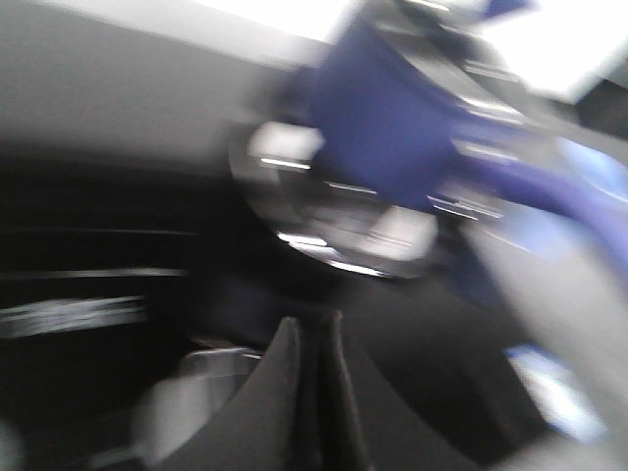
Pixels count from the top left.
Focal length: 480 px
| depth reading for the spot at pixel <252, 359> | 264 millimetres |
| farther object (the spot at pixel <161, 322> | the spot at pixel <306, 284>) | the spot at pixel <306, 284> |
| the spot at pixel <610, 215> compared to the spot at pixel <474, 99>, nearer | the spot at pixel <610, 215> |
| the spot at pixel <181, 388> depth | 235 millimetres |
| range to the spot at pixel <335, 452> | 76 millimetres |
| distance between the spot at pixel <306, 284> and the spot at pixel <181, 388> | 111 millimetres |
